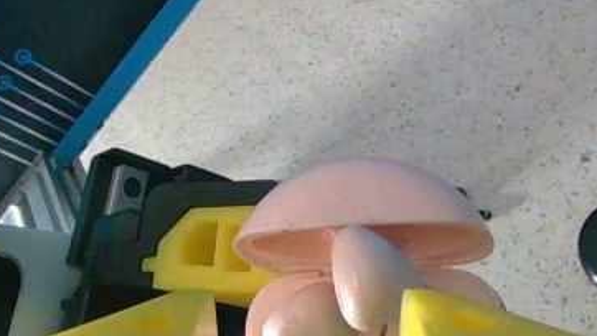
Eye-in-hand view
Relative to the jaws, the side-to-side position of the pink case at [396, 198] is 1.6 centimetres to the right.
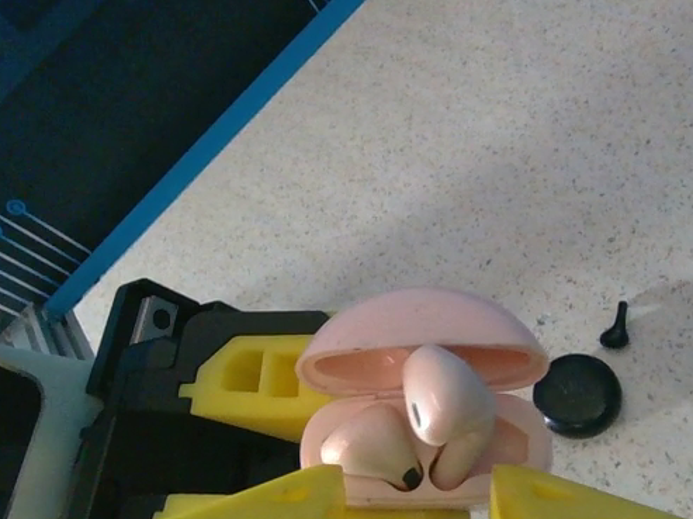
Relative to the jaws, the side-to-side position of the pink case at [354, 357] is 1.1 centimetres to the left.
